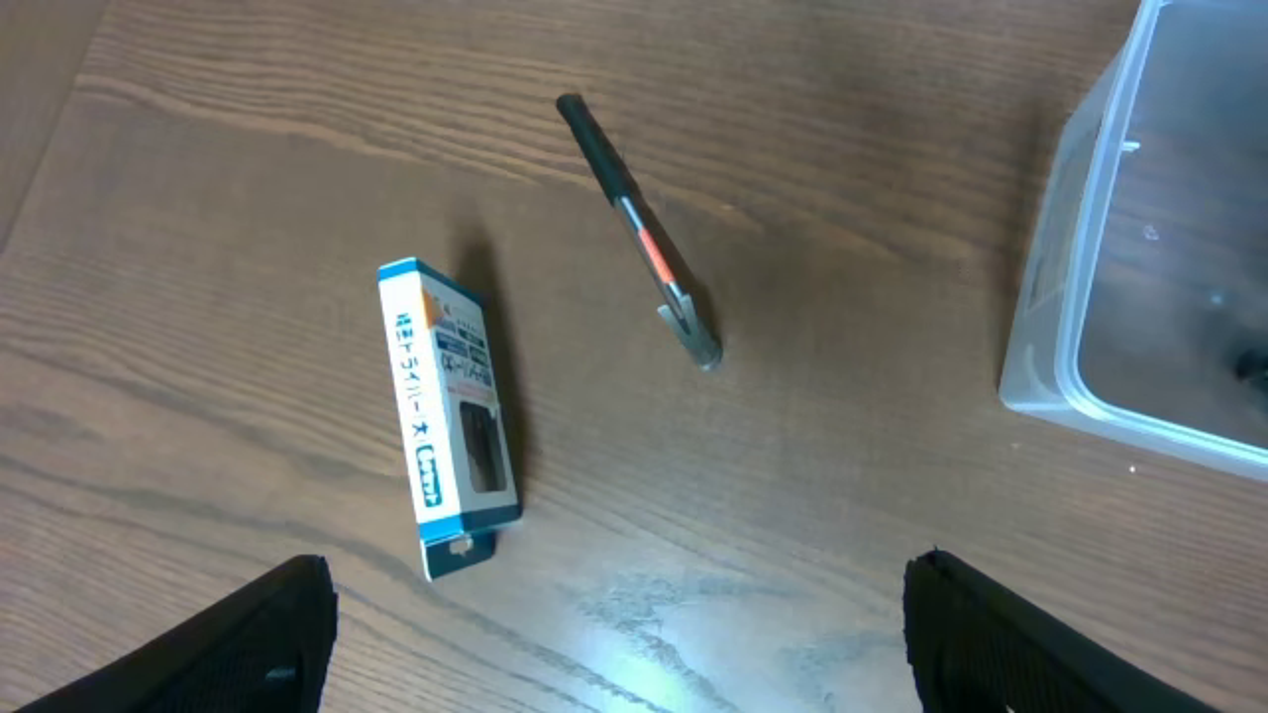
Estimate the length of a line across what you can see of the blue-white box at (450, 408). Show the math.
Actual span ≈ 15.4 cm
Edges: (426, 265), (477, 561)
Span in the image = √((477 − 426)² + (561 − 265)²) = 300 px
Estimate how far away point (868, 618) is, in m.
0.320
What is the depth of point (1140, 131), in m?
0.336
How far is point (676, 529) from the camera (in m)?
0.343
